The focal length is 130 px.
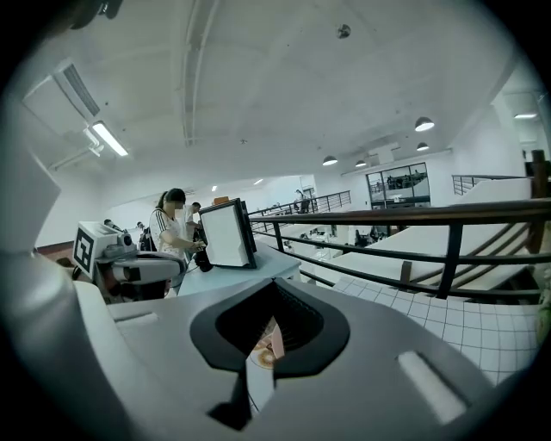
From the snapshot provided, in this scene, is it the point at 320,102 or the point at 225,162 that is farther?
the point at 225,162

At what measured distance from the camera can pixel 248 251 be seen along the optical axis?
81.2 centimetres

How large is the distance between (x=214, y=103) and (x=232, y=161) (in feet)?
5.71

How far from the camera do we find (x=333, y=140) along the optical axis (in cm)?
452.8

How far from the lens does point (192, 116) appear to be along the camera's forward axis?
2101 millimetres

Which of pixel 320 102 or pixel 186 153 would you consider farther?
pixel 186 153

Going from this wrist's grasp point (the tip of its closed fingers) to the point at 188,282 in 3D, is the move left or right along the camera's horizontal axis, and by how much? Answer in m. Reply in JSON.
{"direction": "left", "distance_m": 0.631}

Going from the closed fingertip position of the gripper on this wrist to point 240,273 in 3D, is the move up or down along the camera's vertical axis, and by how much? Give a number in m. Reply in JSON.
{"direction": "down", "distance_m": 0.341}

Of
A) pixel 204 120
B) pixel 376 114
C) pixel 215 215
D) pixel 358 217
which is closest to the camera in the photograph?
pixel 358 217

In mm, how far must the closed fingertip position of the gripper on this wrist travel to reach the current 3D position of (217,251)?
918

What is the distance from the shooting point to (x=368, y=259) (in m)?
1.80

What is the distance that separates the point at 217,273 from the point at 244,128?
3769mm

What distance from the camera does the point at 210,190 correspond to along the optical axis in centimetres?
392.4

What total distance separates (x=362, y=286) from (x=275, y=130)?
4.32 metres

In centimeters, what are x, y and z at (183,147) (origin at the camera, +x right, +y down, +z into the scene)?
(-258.9, -187.9, 293.2)

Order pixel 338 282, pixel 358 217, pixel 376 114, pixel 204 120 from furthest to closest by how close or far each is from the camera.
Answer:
pixel 376 114 → pixel 204 120 → pixel 358 217 → pixel 338 282

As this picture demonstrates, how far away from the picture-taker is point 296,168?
15.720 feet

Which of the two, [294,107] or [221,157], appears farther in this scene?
[221,157]

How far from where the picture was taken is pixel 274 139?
13.337ft

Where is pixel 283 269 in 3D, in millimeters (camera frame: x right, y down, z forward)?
(45, 342, 782)

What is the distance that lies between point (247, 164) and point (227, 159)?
2.058 feet

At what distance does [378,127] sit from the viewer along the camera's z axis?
11.349 feet

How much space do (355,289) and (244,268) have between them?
0.70 meters

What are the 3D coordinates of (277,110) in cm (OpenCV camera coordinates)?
(2.6, -263.9, 276.7)

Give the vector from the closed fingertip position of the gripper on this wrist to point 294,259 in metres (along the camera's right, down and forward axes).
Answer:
(0.135, 0.260, 0.770)

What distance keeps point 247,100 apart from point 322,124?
2474 millimetres

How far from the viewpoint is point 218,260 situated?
890mm
